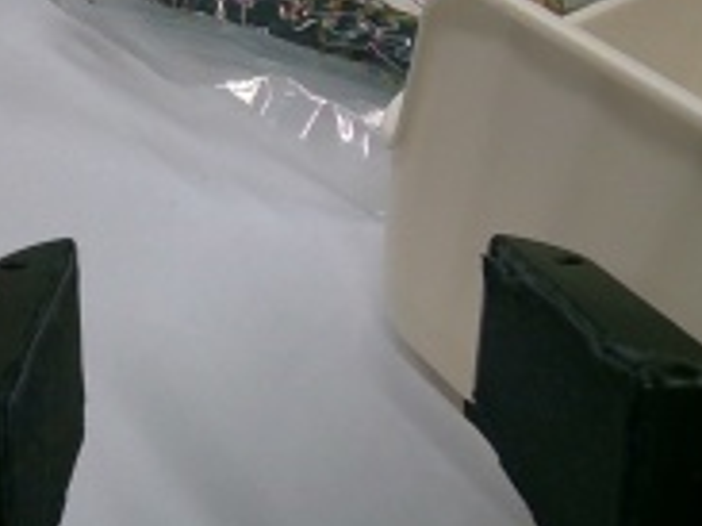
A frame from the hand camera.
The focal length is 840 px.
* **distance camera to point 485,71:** 12.3 cm
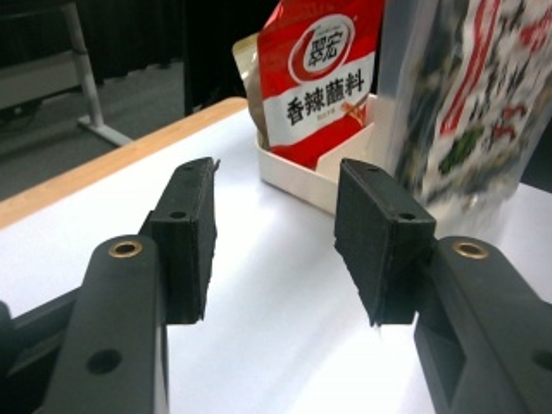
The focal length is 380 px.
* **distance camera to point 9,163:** 157.7 cm
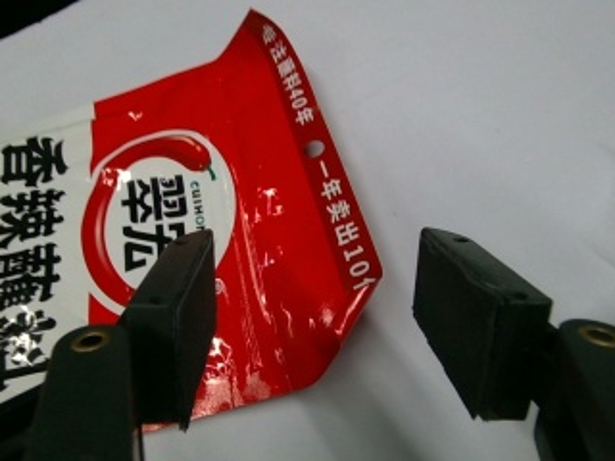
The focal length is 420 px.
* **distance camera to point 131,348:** 6.6 cm
